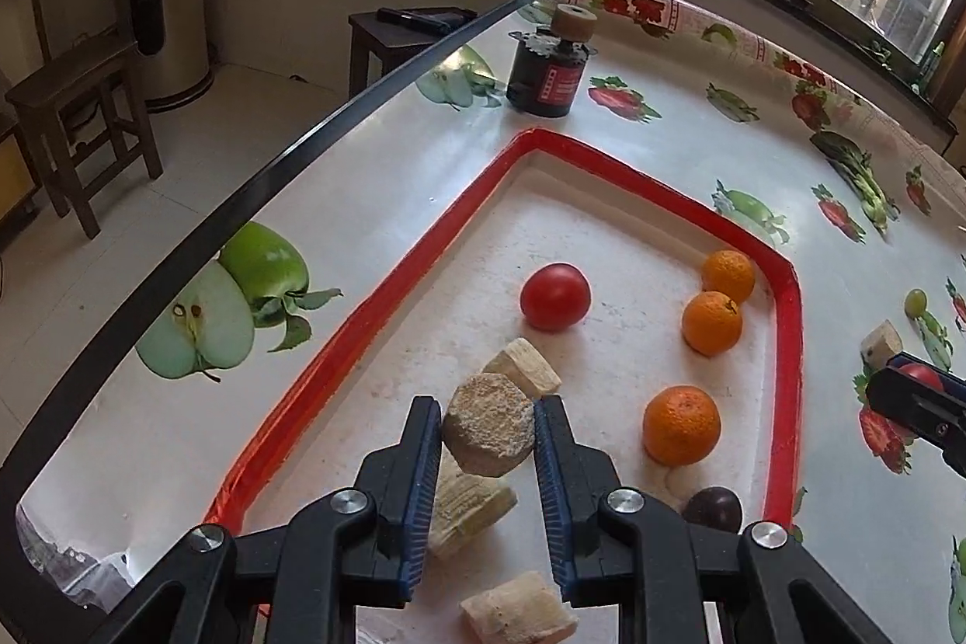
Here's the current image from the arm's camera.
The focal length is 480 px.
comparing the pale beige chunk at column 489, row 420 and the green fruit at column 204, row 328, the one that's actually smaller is the pale beige chunk.
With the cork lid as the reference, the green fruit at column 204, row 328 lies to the left in the picture.
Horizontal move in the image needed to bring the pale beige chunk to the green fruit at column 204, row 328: left.
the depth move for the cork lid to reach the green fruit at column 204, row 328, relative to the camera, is closer
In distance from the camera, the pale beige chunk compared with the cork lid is closer.
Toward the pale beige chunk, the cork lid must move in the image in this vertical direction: down.
